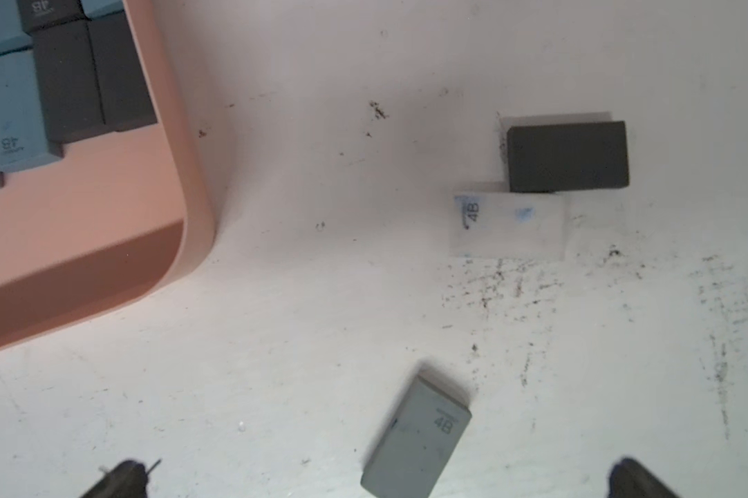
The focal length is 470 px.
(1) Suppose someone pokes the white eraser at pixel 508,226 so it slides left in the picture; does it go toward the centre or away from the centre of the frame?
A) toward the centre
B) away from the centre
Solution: A
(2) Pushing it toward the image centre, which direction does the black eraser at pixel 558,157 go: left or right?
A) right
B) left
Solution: B
